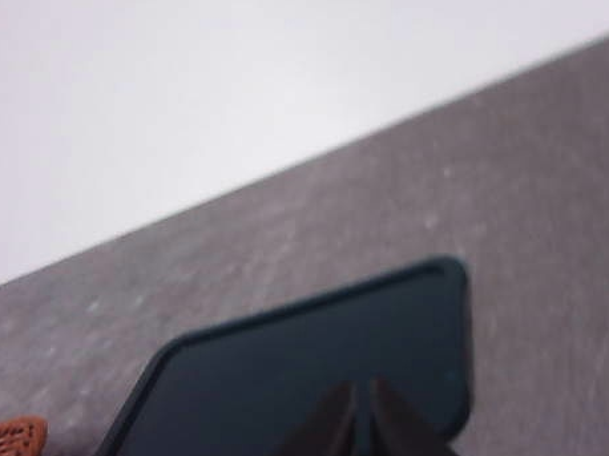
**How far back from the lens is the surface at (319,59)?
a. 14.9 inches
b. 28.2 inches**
b

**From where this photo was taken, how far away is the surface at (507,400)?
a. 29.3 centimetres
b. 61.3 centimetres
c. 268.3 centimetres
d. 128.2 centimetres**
a

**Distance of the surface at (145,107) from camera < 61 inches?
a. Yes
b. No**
a

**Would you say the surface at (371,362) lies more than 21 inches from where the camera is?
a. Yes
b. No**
b

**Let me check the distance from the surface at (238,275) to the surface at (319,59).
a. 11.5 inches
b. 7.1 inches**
a

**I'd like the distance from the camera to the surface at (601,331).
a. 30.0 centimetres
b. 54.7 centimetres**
a

